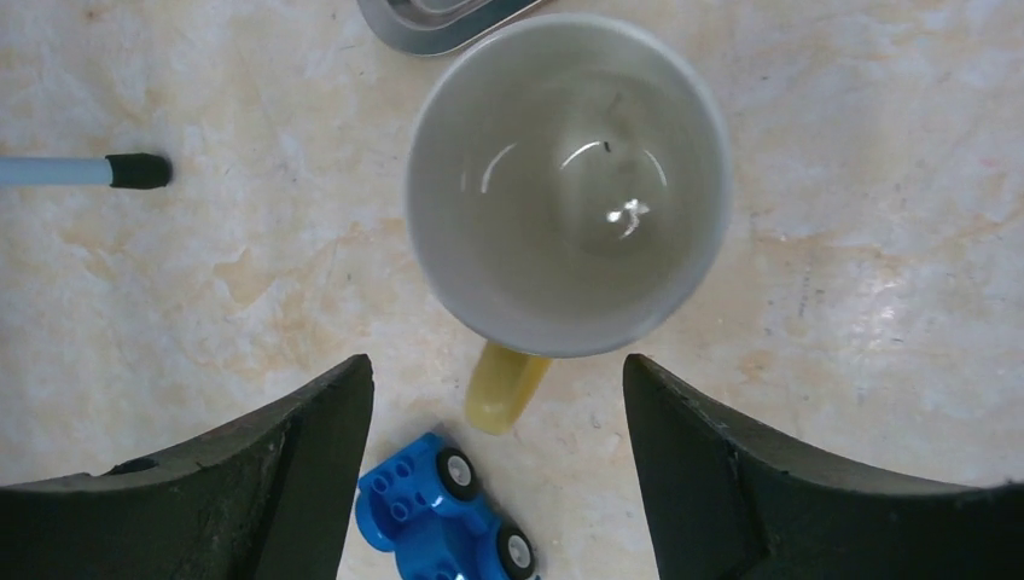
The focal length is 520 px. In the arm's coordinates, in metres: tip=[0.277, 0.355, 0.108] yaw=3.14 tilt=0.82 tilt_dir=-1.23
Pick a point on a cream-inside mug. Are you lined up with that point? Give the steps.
Cream-inside mug: at (570, 169)
Where the gripper would land if lowered straight down: (498, 365)
Error right in the picture ≈ 0.002 m
Error up in the picture ≈ 0.064 m
Picture right, in the arm's axes = (cos(yaw), sin(yaw)) = (cos(3.14), sin(3.14)) = (-1.000, 0.002)
Picture up, in the arm's axes = (-sin(yaw), cos(yaw)) = (-0.002, -1.000)
Move = error right × picture right + error up × picture up = 0.002 × (-1.000, 0.002) + 0.064 × (-0.002, -1.000) = (-0.002, -0.064) m
Goal = tip + move = (0.277, 0.355) + (-0.002, -0.064) = (0.275, 0.291) m
Distance to move = √((-0.002)² + (-0.064)²) = 0.064 m
Lined up (within 0.02 m)? 0.064 ≥ 0.02, so no
